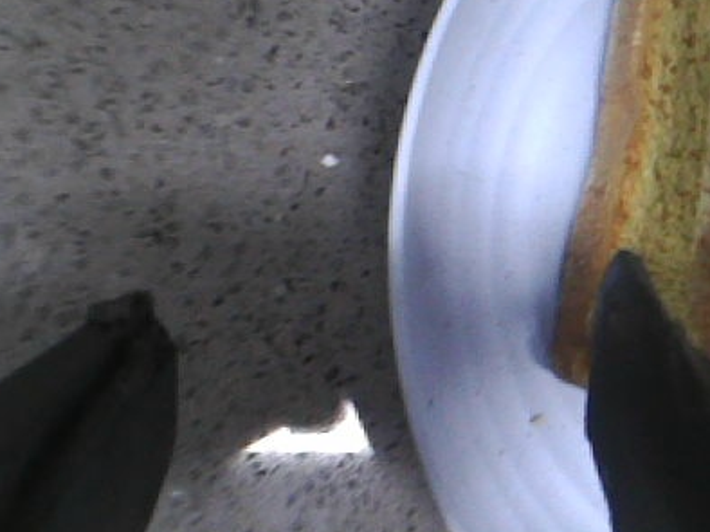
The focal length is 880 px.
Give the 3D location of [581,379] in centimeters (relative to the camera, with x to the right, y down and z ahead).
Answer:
(4.8, 2.4, 19.1)

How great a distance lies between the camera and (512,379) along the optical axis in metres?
0.199

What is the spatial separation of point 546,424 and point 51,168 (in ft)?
0.393

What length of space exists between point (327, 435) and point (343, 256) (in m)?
0.038

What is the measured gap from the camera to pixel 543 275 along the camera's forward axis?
0.202 metres

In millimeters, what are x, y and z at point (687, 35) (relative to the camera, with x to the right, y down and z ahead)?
(73, -50, 186)

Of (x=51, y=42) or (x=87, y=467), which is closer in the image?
(x=87, y=467)

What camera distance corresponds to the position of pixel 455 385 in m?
0.184

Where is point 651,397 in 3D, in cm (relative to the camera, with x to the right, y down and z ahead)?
(3.3, 1.5, 10.0)

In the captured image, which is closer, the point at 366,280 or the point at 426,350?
the point at 426,350

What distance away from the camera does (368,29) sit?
0.198m

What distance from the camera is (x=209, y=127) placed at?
19.0cm

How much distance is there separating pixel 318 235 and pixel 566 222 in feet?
0.188

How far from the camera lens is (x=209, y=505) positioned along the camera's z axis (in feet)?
0.628

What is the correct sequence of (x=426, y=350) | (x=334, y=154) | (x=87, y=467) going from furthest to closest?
(x=334, y=154), (x=426, y=350), (x=87, y=467)

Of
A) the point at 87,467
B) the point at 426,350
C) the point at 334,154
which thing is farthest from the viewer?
the point at 334,154

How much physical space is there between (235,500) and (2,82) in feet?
0.322

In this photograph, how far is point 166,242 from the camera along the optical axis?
0.619ft

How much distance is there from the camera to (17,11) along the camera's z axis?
7.16 inches

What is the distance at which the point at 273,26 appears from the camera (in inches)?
7.58

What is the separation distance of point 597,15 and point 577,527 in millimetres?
116

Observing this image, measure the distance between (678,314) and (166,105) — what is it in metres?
0.111

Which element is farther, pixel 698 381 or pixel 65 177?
pixel 65 177
